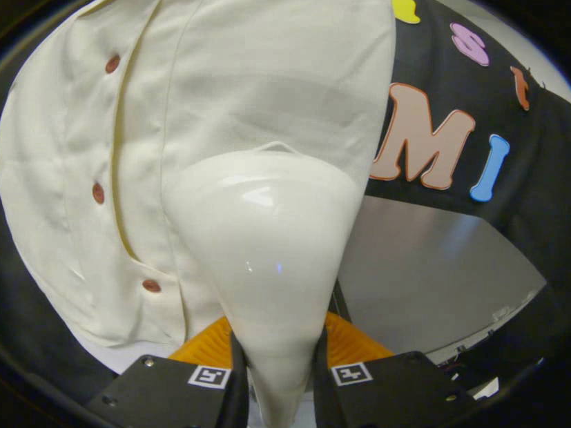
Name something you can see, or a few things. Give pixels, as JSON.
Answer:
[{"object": "black wall cloth", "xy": [527, 189]}, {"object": "glossy white garment steamer", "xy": [267, 250]}, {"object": "cream button-up shirt", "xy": [222, 99]}]

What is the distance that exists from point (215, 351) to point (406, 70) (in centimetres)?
67.5

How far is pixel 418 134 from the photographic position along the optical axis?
48.0cm

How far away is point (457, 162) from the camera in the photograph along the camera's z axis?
52.4 centimetres

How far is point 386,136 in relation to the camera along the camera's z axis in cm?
48.8

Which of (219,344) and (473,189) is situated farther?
(473,189)

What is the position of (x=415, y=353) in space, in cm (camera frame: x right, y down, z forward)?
(5.5, 6.8, 6.3)

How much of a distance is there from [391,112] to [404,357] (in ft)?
1.863

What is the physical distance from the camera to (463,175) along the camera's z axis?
55.0 cm

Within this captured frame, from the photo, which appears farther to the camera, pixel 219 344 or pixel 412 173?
pixel 412 173

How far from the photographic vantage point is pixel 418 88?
1.336 feet

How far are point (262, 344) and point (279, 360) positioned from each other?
1.4 centimetres

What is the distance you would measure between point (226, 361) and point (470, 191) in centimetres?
87.3

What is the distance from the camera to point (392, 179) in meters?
0.558

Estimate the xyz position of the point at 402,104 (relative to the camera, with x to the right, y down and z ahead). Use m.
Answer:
(0.296, -0.317, 0.437)

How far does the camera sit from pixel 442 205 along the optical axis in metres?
0.613

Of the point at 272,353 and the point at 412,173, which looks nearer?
the point at 272,353

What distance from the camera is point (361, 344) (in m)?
0.086
